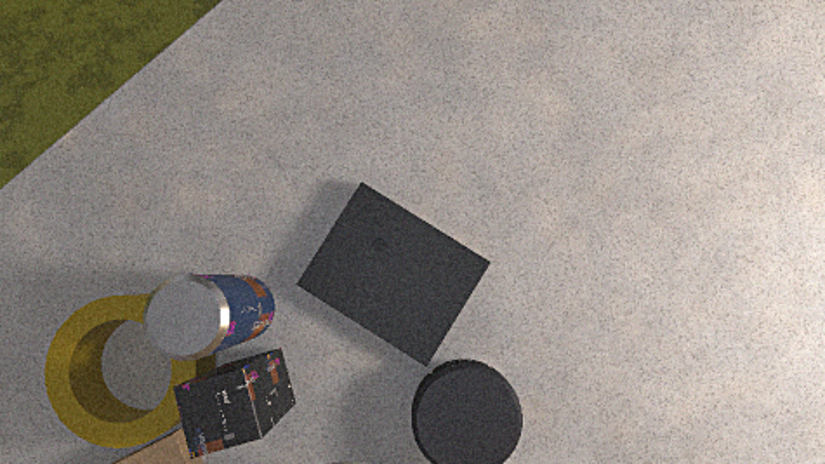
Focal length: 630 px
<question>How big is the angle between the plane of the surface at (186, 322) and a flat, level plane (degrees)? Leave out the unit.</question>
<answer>0</answer>
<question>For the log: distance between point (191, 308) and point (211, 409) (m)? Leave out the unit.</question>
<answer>0.07</answer>
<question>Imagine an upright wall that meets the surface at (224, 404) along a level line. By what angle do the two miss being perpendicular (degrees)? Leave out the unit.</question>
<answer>0</answer>
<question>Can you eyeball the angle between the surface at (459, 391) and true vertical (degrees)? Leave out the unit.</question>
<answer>90</answer>
